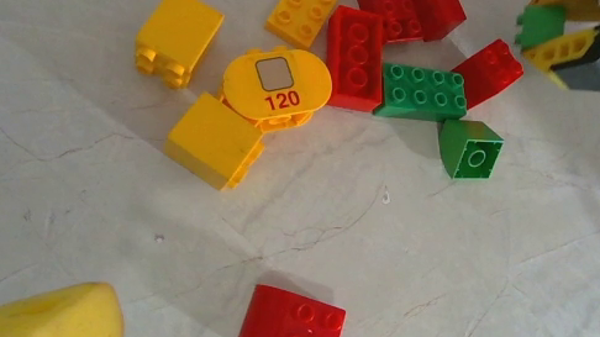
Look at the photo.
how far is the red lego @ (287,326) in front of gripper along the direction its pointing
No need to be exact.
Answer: Around 11 cm
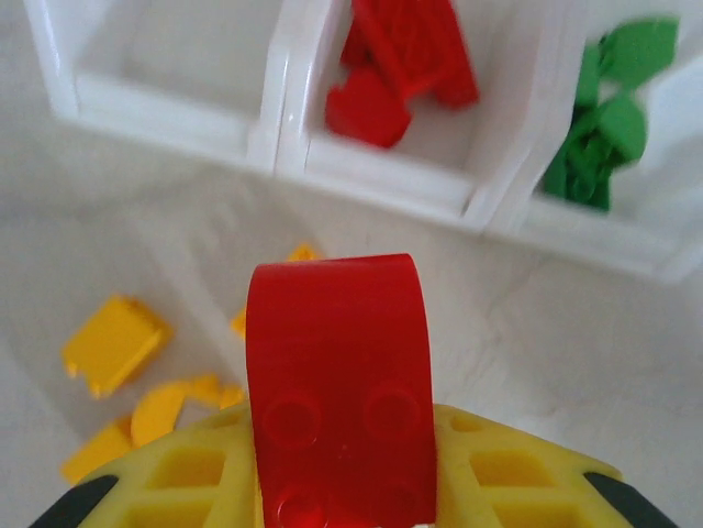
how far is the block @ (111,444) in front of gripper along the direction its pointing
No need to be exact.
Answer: Around 8 cm
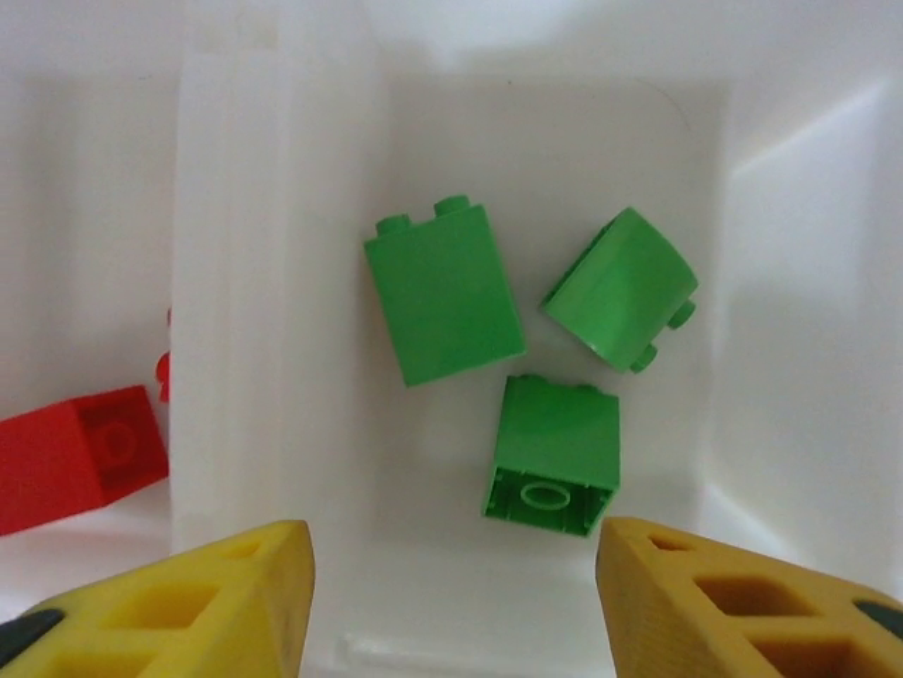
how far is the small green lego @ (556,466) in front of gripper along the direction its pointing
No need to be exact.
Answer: Around 4 cm
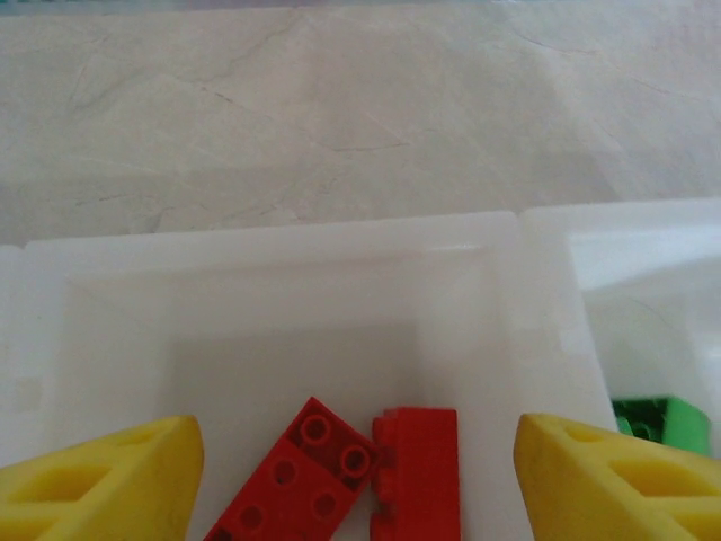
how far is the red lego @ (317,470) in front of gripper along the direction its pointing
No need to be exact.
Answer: Around 3 cm
